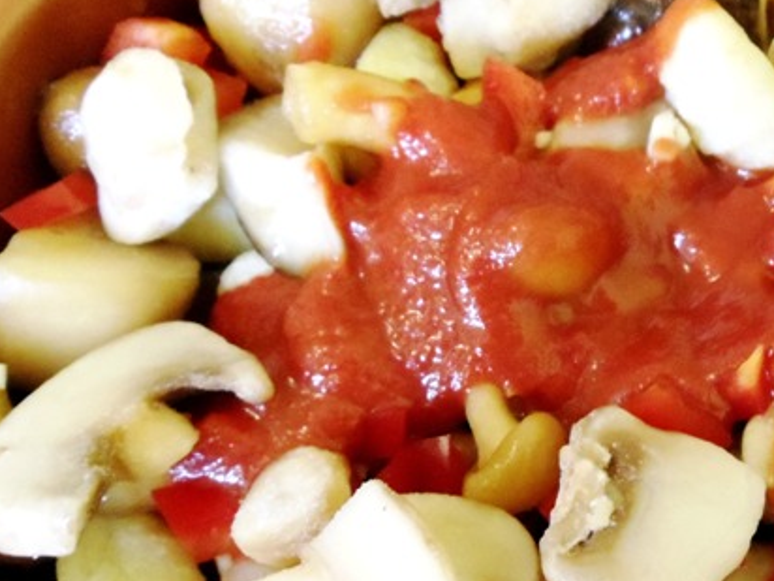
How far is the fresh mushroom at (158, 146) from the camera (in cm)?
35.0
